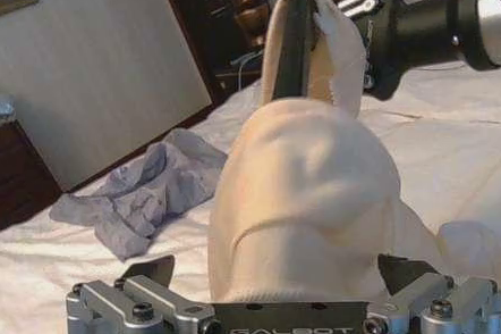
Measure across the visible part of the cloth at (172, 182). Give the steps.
Actual size ≈ 42.9 cm
Endpoints: (95, 228), (222, 153)
Size in pixels = √((222 - 95)² + (228 - 153)²) = 147 px
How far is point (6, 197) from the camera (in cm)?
271.2
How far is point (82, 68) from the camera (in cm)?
340.6
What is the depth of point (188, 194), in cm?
114.7
